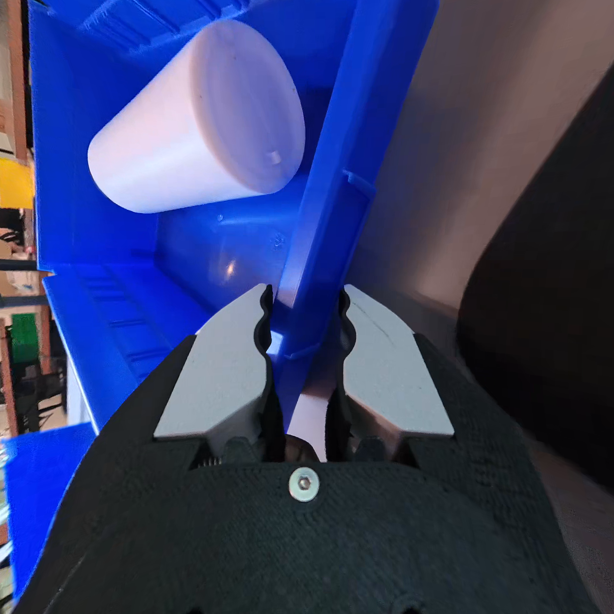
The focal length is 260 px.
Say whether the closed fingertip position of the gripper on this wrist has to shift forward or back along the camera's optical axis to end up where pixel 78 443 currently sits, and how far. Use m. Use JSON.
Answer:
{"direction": "forward", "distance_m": 0.248}

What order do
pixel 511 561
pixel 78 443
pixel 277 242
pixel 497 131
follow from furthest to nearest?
pixel 78 443 > pixel 277 242 > pixel 497 131 > pixel 511 561

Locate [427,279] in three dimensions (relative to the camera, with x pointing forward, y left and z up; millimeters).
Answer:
(120, -56, 13)

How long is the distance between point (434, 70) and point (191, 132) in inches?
4.33

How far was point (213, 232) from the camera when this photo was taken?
0.228m

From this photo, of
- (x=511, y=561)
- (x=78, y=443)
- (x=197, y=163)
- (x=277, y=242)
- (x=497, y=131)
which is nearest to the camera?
(x=511, y=561)

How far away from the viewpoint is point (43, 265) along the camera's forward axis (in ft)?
0.802

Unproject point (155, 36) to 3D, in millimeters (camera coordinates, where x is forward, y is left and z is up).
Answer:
(180, 105, 189)

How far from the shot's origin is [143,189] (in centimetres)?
17.2

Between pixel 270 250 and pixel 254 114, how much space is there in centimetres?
8.0

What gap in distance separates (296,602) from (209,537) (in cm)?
1.6

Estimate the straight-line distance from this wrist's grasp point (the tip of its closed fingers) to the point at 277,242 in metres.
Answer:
0.053

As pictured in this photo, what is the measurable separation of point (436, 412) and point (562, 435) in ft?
0.169

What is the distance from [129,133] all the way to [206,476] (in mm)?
189

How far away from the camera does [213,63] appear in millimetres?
103

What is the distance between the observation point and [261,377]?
7.6 centimetres

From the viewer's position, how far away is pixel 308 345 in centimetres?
12.9

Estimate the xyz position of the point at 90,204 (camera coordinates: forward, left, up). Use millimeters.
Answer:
(252, 211, 100)

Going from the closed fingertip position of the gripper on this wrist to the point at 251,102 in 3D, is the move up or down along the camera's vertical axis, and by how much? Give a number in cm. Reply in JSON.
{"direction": "up", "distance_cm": 8.2}

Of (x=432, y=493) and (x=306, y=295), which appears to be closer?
(x=432, y=493)

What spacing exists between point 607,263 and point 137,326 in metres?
0.249

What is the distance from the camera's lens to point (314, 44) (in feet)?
0.413

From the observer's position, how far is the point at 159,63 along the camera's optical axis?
0.694ft

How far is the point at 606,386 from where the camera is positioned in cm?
7.4

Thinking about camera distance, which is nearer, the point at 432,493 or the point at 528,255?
the point at 432,493

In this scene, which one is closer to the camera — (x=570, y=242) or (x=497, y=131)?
(x=570, y=242)

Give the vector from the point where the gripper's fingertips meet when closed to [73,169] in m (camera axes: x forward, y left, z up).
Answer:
(0.092, 0.212, 0.116)
